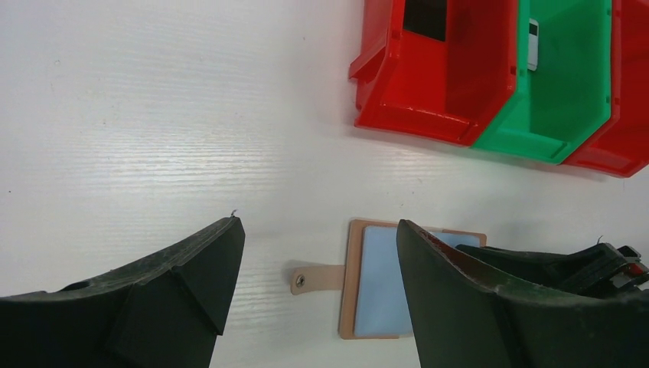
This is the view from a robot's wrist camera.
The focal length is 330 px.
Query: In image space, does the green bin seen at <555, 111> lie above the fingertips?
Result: Yes.
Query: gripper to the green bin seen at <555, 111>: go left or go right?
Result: It's right for the green bin seen at <555, 111>.
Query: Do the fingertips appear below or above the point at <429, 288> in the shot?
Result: In the shot, the fingertips are above the point at <429, 288>.
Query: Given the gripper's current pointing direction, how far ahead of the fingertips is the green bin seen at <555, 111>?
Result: About 20.6 cm along the axis.
